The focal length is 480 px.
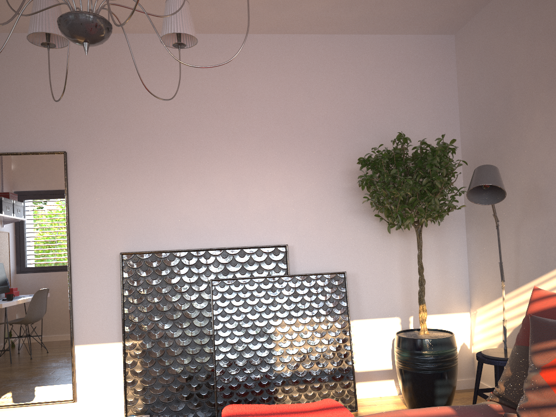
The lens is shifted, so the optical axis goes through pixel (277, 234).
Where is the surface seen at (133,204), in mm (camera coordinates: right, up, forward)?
(-1097, 227, 3644)

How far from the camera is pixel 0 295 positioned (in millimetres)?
3500

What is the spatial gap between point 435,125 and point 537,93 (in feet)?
3.28

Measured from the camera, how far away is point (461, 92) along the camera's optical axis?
154 inches

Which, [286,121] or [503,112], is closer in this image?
[503,112]

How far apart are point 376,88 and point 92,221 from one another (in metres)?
2.46

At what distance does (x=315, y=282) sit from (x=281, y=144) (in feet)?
3.65

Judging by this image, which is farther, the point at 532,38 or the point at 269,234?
the point at 269,234

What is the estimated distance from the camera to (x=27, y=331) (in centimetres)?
351

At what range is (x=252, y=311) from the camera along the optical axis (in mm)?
3535

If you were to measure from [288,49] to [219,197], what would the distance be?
1309 millimetres

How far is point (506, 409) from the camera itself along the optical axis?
77.3 inches

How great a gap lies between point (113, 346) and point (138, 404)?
0.47 meters

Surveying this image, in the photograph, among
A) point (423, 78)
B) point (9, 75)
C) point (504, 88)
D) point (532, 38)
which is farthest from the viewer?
point (423, 78)

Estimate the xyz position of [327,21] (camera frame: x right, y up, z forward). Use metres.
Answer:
(0.38, 1.62, 3.65)

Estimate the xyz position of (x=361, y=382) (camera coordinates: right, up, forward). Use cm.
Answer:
(66, -117, 381)

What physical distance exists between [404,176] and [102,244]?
2.30 m

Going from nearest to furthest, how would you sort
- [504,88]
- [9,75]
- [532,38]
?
[532,38]
[504,88]
[9,75]

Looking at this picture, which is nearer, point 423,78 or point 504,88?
point 504,88

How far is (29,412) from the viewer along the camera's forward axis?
3510 mm

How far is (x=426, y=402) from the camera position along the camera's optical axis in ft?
10.9

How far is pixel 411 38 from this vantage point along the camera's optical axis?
12.9 feet

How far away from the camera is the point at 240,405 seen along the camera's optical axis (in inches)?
75.2
